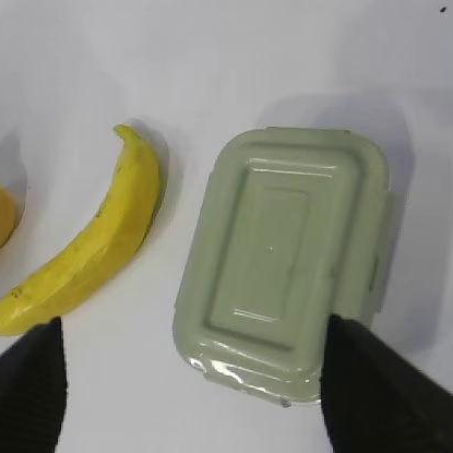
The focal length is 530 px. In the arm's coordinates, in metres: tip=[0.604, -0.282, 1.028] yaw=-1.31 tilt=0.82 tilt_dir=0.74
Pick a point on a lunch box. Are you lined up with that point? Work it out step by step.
Lunch box: at (284, 262)
Where the gripper would land if it went straight down: (352, 377)
Offset right in the image ~ -0.020 m
Offset up in the image ~ 0.057 m
Image right, in the arm's axes = (cos(yaw), sin(yaw)) = (cos(-1.31), sin(-1.31)) = (0.258, -0.966)
Image up, in the arm's axes = (-sin(yaw), cos(yaw)) = (0.966, 0.258)
Move = offset right * image right + offset up * image up = -0.020 * (0.258, -0.966) + 0.057 * (0.966, 0.258) = (0.050, 0.034) m
Goal = tip + move = (0.604, -0.282) + (0.050, 0.034) = (0.654, -0.248) m
Distance to move = sqrt(0.050**2 + 0.034**2) = 0.060 m
Lined up (within 0.02 m)? 0.060 >= 0.02, so no
